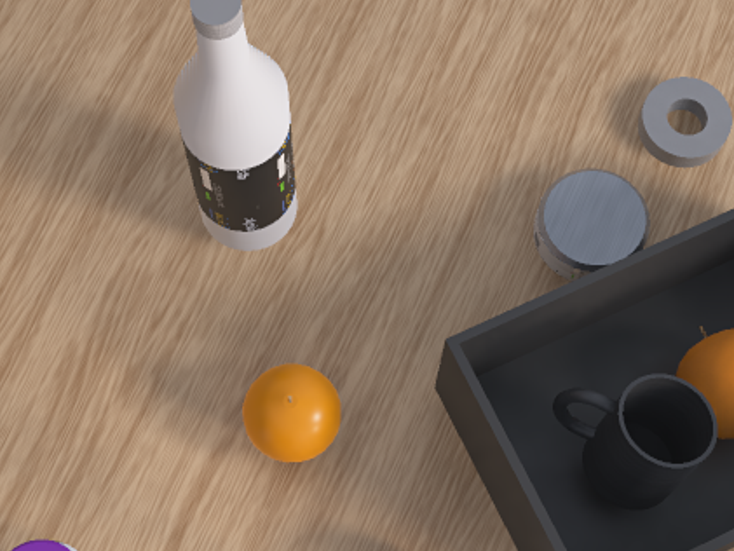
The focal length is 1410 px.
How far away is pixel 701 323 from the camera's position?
1.07 meters

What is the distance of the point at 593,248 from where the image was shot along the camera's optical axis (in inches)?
41.76

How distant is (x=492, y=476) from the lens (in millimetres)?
990

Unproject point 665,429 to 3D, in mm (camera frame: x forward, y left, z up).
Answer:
(1008, -213, -110)

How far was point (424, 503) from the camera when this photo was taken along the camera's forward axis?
3.370ft

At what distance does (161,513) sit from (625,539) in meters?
0.34

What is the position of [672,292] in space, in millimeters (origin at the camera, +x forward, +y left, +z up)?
(1084, -234, -13)

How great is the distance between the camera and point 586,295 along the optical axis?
985mm

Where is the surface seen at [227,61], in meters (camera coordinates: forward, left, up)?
(0.860, 0.085, 0.130)

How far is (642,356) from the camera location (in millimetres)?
1065

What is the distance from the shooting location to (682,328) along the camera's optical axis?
1.07 metres

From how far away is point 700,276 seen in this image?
3.571 ft

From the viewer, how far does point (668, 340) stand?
107.0cm
